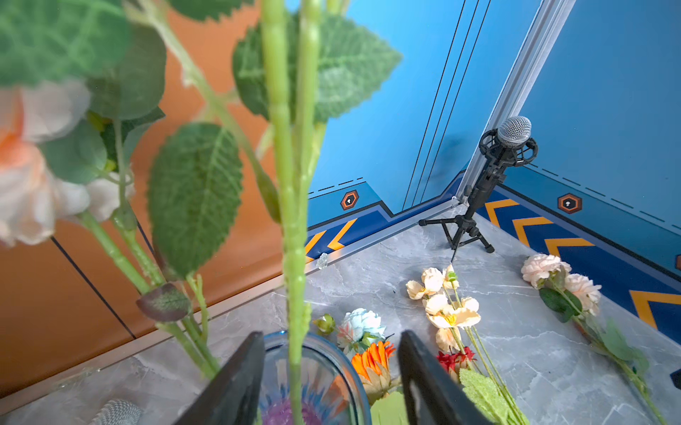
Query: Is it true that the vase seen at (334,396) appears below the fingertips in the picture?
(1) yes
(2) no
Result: 1
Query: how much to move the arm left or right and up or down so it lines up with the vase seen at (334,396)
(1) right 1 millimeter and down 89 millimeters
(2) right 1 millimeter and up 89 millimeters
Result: 1
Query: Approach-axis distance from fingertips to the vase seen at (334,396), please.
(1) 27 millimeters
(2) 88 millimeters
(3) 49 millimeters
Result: 1
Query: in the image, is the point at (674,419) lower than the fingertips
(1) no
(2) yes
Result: 2
